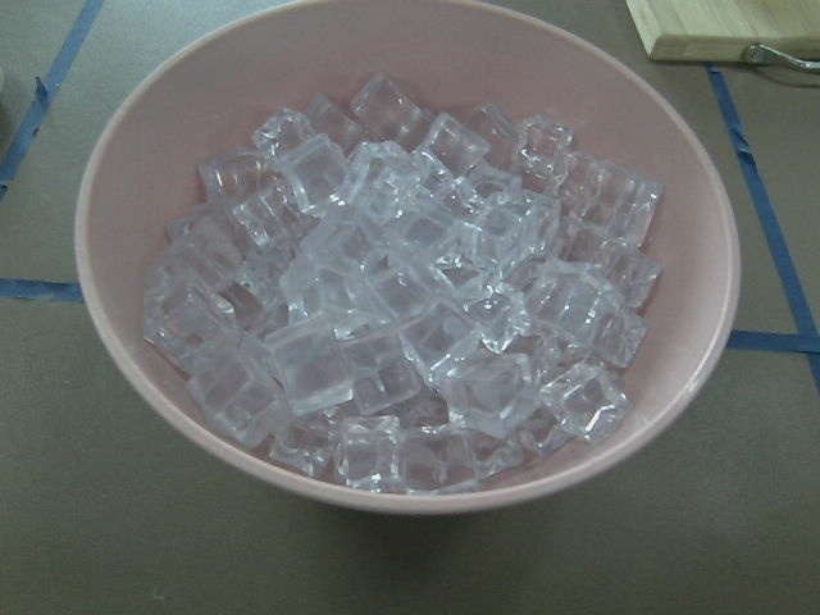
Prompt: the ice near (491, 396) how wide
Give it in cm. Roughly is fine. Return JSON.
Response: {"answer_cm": 3}

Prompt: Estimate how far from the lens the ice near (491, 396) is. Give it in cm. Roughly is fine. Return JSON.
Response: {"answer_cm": 20}

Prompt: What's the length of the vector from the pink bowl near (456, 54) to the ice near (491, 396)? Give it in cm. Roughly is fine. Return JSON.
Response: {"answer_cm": 15}

